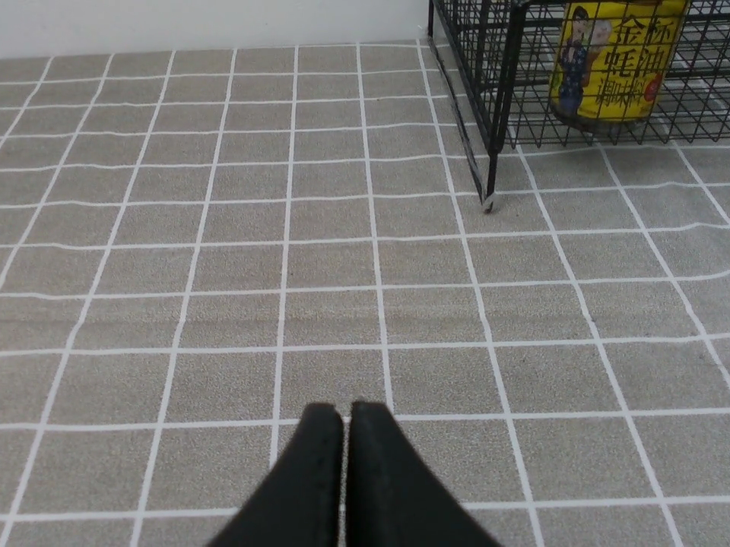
1. I want the one farther from the camera, the spot at column 323, row 463 or the brown bottle at pixel column 613, row 64.
The brown bottle at pixel column 613, row 64
2. Which one is deeper in the image, the spot at column 557, row 450 or the spot at column 166, row 55?
The spot at column 166, row 55
3. Distance between the brown bottle at pixel column 613, row 64 and the spot at column 323, row 463 please
~14.2 inches
4. camera to the spot at column 645, row 367 distance pls
~12.1 inches
5. So how far away from us is the spot at column 370, row 91 in this picture?
~20.3 inches
